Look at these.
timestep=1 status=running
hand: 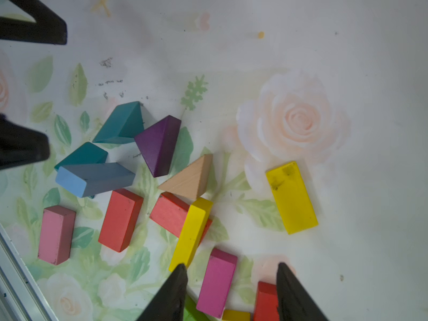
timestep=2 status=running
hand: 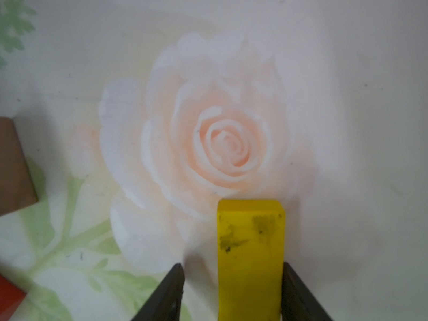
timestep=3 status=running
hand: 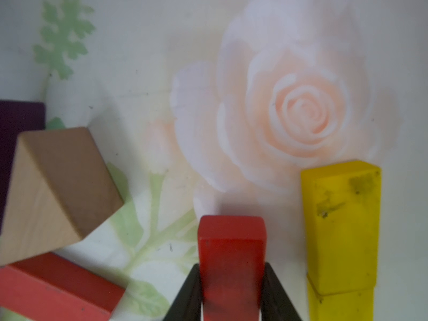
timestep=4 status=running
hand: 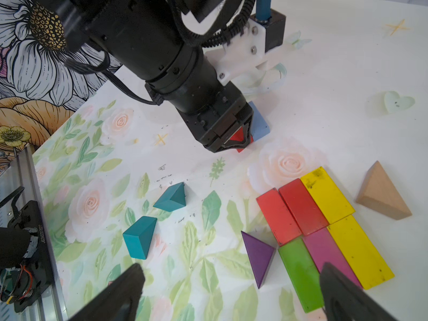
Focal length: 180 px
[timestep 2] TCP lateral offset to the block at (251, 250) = right: 0.3in
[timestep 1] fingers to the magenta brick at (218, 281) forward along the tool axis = 2.2in
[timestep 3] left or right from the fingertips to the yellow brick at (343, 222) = right
